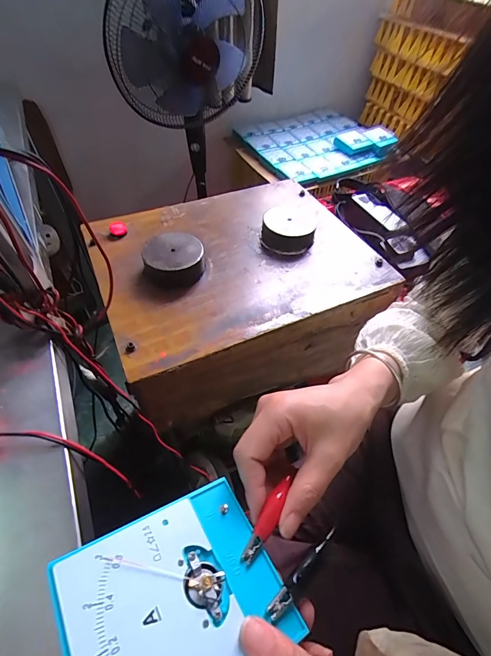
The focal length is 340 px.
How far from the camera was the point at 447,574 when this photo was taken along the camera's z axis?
32.6cm

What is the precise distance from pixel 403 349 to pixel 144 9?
941 millimetres

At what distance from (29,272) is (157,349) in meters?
0.185

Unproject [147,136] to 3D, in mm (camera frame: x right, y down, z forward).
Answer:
(-290, -564, 1011)

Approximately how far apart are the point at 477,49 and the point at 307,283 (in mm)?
1207

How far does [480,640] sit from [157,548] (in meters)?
0.293

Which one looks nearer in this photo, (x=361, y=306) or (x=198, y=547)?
(x=198, y=547)

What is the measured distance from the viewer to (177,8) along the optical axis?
77.0cm

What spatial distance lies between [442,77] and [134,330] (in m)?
1.376

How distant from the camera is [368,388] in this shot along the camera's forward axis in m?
0.280

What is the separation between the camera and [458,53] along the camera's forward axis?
1.122 metres

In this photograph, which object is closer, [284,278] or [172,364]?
[172,364]

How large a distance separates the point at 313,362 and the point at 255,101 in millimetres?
1069

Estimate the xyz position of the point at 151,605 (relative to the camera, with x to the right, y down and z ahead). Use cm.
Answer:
(-4.9, 14.6, 18.0)

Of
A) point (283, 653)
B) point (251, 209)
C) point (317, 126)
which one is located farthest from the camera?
point (317, 126)

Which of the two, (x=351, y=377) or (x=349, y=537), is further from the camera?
(x=349, y=537)

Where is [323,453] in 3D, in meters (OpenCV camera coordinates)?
(0.054, 0.088, 0.239)

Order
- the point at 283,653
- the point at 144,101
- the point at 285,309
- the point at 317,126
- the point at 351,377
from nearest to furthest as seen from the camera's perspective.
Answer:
the point at 283,653 < the point at 351,377 < the point at 285,309 < the point at 144,101 < the point at 317,126

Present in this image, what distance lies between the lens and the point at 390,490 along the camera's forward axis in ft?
1.299

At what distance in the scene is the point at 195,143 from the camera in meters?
1.093

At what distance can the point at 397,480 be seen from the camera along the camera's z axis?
39.4cm

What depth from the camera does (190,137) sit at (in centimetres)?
106.0

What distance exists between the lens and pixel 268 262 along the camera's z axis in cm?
56.7
